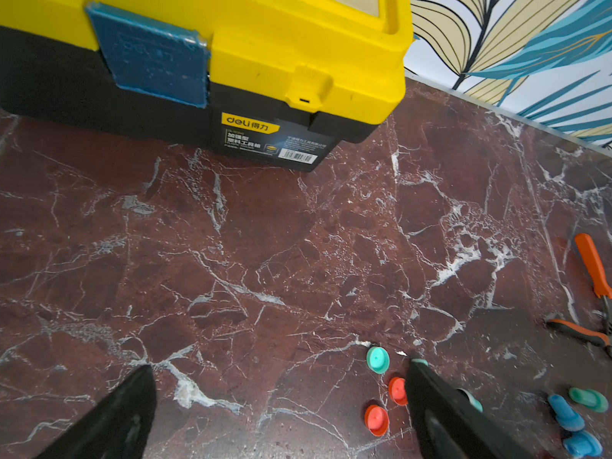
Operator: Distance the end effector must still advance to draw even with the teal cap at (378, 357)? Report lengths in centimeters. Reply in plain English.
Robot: The gripper's remaining advance to be level with the teal cap at (378, 357) is 14.5 centimeters.
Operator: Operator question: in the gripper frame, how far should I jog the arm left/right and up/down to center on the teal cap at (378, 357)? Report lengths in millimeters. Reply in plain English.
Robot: To center the teal cap at (378, 357) on the tool axis, the gripper moves 114 millimeters right and 178 millimeters down.
